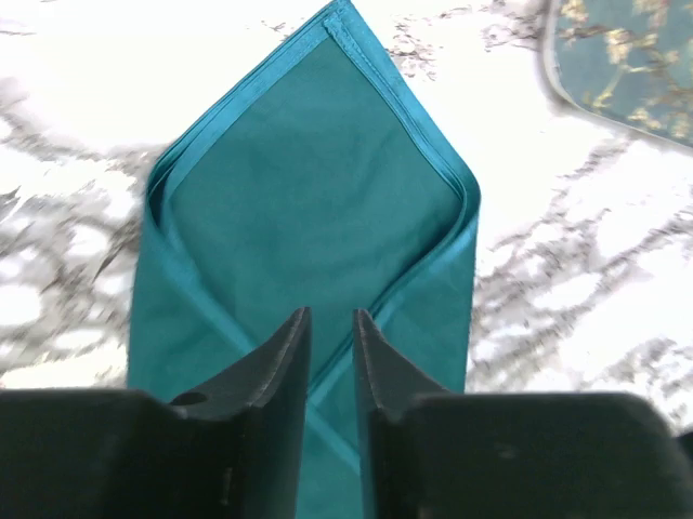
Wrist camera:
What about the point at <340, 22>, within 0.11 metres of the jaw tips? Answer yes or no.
no

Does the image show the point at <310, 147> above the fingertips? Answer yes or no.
yes

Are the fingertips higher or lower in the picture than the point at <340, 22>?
lower

